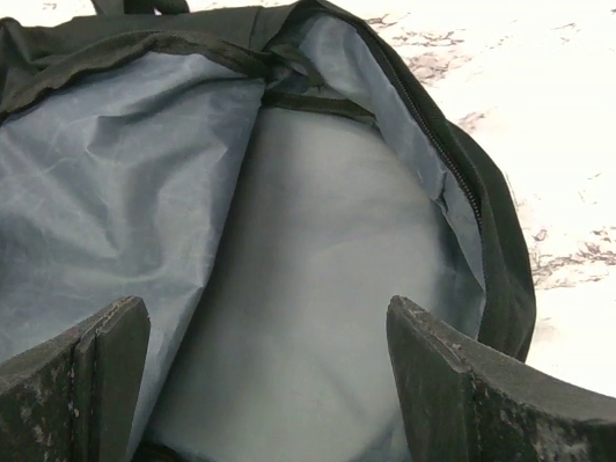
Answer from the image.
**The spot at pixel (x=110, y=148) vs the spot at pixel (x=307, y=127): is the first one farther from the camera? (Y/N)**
N.

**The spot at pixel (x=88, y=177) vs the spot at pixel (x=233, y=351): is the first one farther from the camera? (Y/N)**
N.

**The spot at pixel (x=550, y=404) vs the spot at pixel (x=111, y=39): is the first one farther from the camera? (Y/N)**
N.

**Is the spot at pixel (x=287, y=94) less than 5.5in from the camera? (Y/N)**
N.

